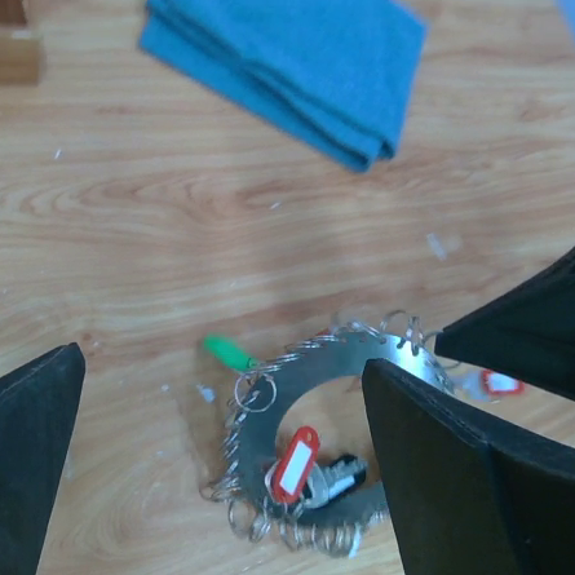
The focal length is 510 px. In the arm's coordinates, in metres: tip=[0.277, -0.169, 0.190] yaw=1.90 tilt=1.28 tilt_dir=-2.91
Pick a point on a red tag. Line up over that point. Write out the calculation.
Red tag: pixel (290, 476)
Where the gripper would land: (122, 435)
Offset right in the image ≈ 0.094 m
Offset up in the image ≈ -0.021 m
Image right, in the arm's axes = (cos(yaw), sin(yaw)) = (cos(1.90), sin(1.90)) = (-0.323, 0.946)
Image up, in the arm's axes = (-sin(yaw), cos(yaw)) = (-0.946, -0.323)
Move = offset right * image right + offset up * image up = 0.094 * (-0.323, 0.946) + (-0.021) * (-0.946, -0.323) = (-0.010, 0.096) m
New position = tip + move = (0.277, -0.169) + (-0.010, 0.096) = (0.267, -0.073) m
Length of the move = sqrt((-0.010)^2 + 0.096^2) = 0.097 m
Lined up already (within 0.02 m)? 0.097 >= 0.02, so no
